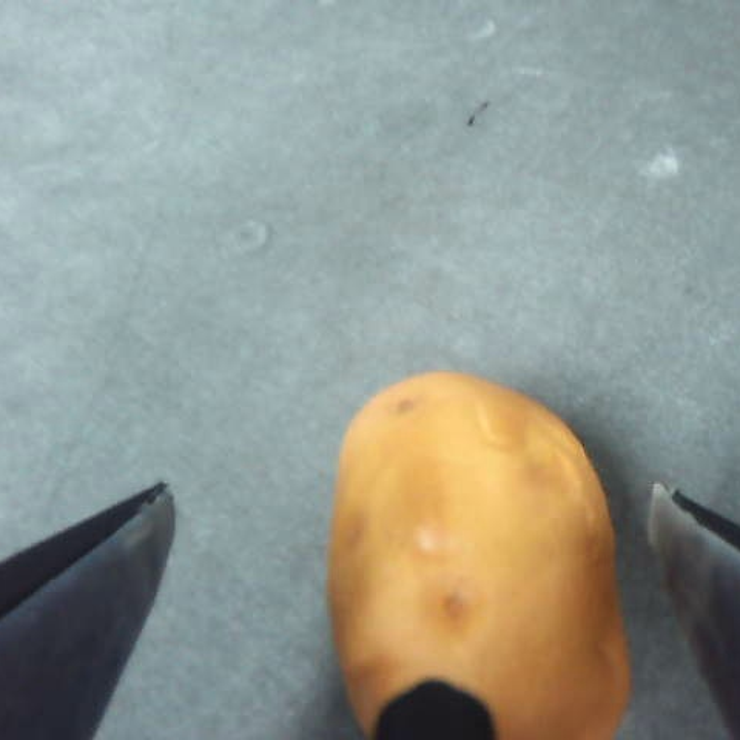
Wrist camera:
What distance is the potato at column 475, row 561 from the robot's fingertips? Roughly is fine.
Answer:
The gap from the gripper tips to the potato at column 475, row 561 is around 0.02 m.
